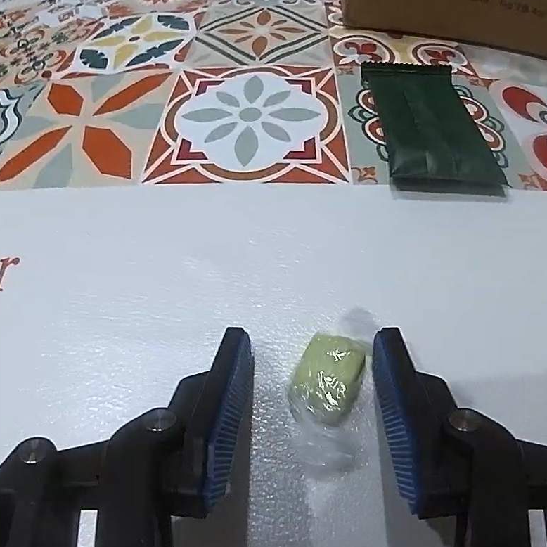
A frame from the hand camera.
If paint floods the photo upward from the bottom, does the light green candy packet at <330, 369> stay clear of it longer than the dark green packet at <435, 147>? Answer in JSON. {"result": "no"}
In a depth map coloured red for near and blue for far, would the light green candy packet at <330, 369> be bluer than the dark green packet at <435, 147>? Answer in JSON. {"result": "no"}
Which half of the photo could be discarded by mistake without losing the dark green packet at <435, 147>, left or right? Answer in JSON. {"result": "left"}
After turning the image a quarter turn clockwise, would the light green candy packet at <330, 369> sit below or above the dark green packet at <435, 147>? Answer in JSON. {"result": "above"}
